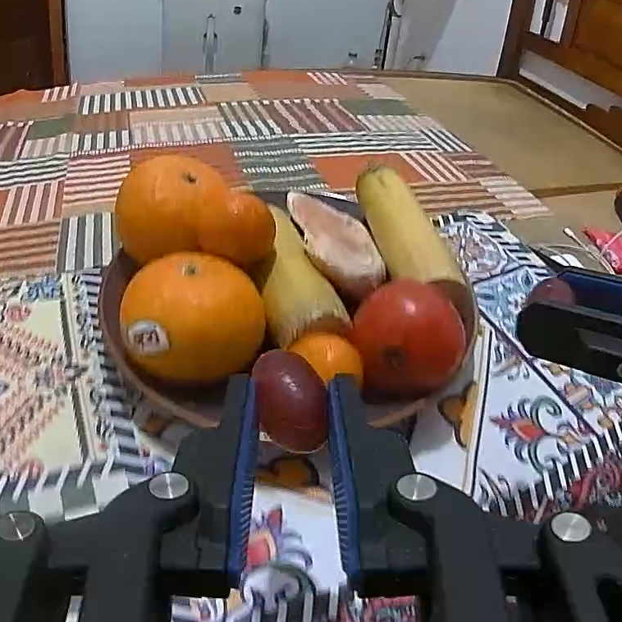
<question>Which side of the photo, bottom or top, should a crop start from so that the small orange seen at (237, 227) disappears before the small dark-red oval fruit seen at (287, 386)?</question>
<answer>top</answer>
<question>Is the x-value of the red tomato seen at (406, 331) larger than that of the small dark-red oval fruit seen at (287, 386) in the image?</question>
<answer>yes</answer>
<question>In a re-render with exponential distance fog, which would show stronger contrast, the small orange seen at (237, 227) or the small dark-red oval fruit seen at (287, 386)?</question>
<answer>the small dark-red oval fruit</answer>
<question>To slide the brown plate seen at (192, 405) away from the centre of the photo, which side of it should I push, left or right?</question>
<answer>right</answer>
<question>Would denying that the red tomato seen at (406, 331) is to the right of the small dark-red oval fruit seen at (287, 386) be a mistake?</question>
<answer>yes</answer>
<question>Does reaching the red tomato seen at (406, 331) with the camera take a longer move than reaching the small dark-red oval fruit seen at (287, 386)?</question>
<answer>yes</answer>
